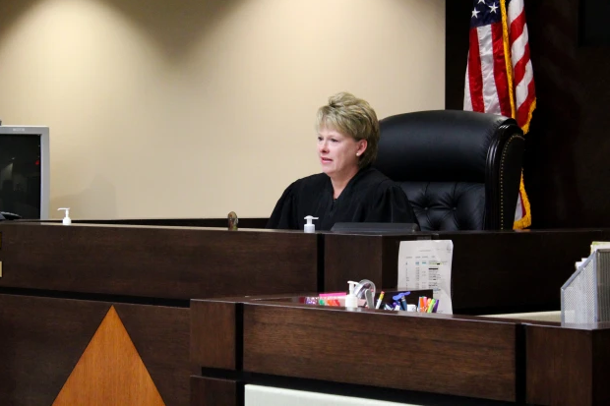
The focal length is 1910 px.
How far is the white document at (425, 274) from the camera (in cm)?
462.1
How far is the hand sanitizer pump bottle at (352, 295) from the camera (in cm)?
371.1
